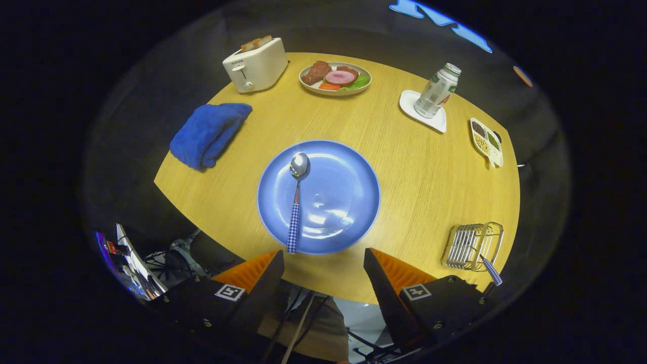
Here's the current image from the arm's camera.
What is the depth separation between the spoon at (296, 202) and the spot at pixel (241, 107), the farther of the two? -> 61 mm.
